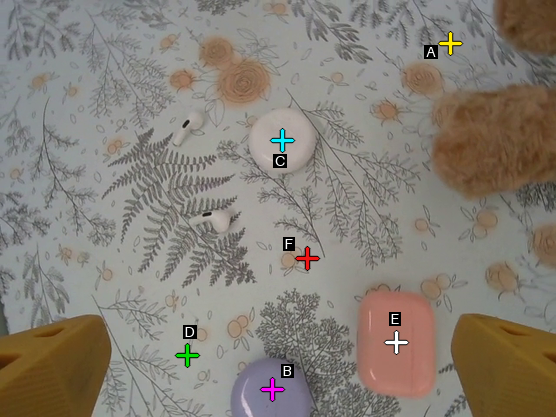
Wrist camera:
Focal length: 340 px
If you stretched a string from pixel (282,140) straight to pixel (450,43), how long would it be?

Approx. 15.6 cm

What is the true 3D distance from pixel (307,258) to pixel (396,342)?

Approx. 7.7 cm

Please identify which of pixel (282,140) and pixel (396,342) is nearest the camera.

Pixel (396,342)

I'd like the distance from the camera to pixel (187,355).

Approx. 23.6 cm

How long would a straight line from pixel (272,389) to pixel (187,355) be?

Approx. 6.6 cm

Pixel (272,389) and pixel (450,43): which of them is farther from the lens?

Pixel (450,43)

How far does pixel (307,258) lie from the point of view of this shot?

Approx. 24.0 cm

